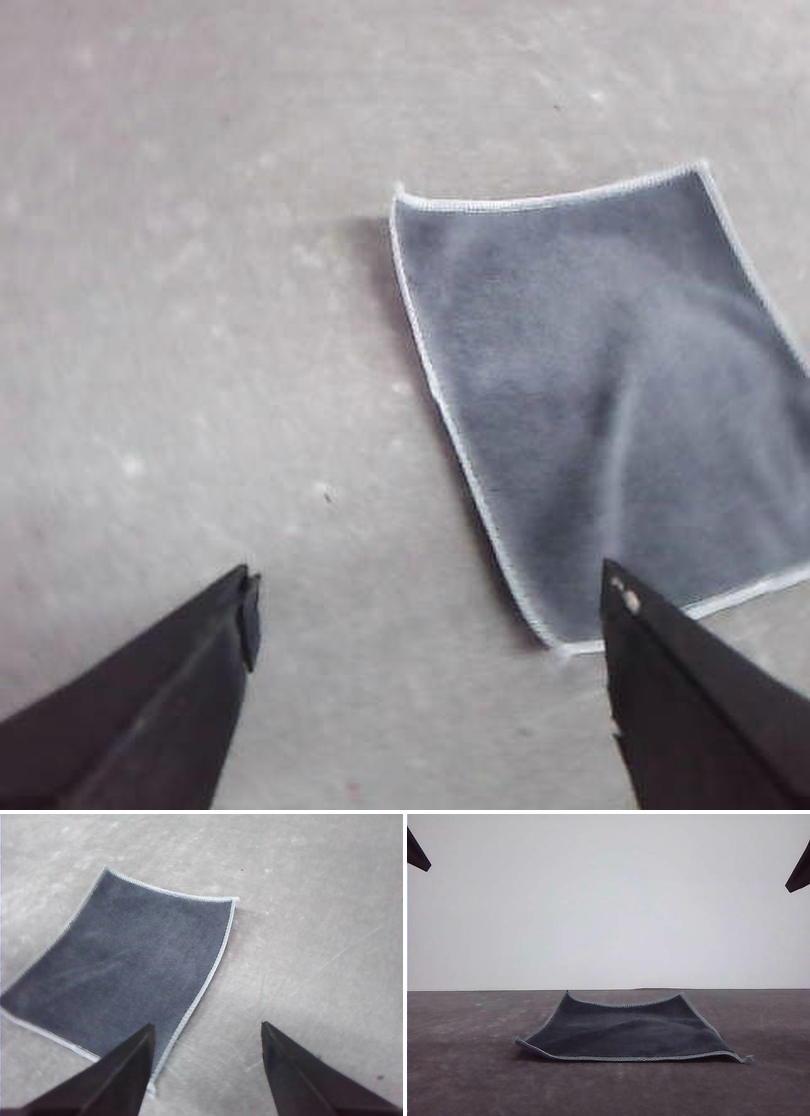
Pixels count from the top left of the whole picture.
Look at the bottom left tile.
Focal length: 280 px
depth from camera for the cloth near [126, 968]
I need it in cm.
It's roughly 35.7 cm from the lens.
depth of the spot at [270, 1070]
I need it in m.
0.110 m.
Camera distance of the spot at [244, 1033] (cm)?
About 29.3 cm.
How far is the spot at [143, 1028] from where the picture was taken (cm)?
Approximately 12.1 cm.
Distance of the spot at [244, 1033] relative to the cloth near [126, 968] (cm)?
approx 16.7 cm
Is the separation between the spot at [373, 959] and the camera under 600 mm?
yes
